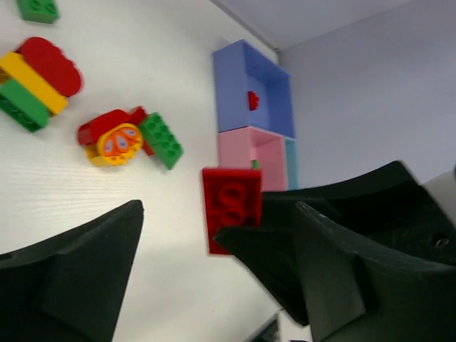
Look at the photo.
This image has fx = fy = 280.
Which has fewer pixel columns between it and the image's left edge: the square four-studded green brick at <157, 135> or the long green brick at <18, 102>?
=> the long green brick
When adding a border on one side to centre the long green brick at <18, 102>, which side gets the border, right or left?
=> left
